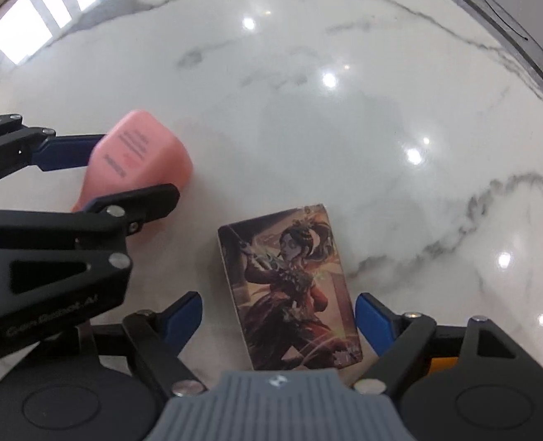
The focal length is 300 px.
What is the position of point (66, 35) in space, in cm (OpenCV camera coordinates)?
(-19.1, -17.2, 20.2)

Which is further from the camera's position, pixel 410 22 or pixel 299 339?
pixel 410 22

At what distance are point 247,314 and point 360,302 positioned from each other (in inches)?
2.18

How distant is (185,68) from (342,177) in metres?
0.135

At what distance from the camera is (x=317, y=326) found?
149 millimetres

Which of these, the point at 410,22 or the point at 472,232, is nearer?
the point at 472,232

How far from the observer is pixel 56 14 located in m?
0.208

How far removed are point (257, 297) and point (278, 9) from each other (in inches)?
8.78

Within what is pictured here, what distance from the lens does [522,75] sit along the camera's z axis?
22.8 centimetres

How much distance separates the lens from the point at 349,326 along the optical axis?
150mm

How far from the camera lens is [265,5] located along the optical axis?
0.215m

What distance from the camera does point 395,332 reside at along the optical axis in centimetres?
9.7

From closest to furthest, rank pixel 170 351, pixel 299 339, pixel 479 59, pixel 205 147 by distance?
pixel 170 351
pixel 299 339
pixel 205 147
pixel 479 59

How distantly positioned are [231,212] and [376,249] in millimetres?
91

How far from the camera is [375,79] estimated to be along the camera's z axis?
20.6 centimetres

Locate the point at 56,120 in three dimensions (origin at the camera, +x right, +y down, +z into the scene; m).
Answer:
(-0.164, -0.077, 0.186)

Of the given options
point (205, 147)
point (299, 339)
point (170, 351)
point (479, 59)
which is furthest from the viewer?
point (479, 59)

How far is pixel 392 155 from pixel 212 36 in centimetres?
16.0

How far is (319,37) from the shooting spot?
0.211 meters

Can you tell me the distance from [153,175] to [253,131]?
7.6 centimetres

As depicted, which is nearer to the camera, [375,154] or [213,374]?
[213,374]

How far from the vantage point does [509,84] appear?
0.729 feet

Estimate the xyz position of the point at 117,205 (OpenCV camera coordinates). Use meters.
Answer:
(-0.065, -0.007, 0.119)
